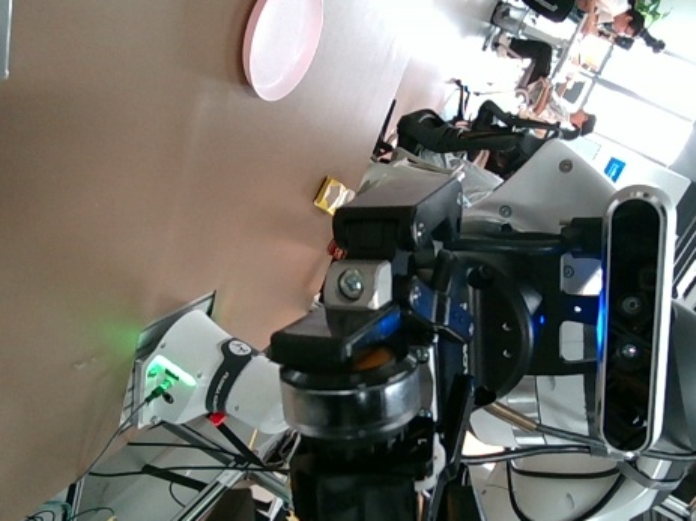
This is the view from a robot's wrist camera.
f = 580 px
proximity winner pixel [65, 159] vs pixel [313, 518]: Pixel [313, 518].
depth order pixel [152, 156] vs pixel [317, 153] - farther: Pixel [317, 153].
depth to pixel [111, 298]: 81.5cm.
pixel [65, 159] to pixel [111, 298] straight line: 24.2cm.
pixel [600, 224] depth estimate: 22.4cm.
